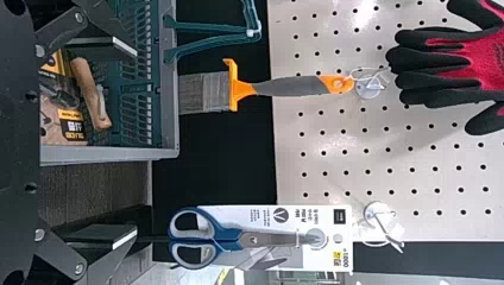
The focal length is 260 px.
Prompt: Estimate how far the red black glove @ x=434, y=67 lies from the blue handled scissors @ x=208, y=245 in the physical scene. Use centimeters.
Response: 31.4 centimetres

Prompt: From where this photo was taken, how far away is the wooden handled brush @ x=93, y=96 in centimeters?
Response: 31.4 centimetres

